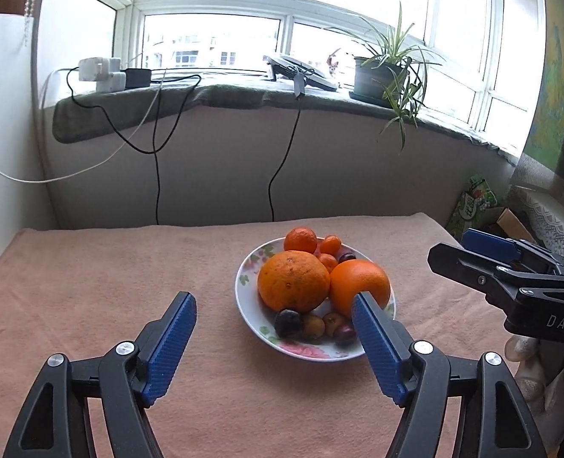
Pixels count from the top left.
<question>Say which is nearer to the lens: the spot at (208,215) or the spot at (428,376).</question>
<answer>the spot at (428,376)</answer>
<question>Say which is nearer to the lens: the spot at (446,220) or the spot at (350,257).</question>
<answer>the spot at (350,257)</answer>
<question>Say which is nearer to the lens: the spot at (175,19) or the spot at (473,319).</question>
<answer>the spot at (473,319)</answer>
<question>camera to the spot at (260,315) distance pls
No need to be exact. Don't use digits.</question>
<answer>ten inches</answer>
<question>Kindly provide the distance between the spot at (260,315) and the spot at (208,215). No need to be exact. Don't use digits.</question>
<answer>thirteen inches</answer>
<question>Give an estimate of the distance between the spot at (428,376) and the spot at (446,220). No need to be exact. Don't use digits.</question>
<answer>thirty-seven inches</answer>
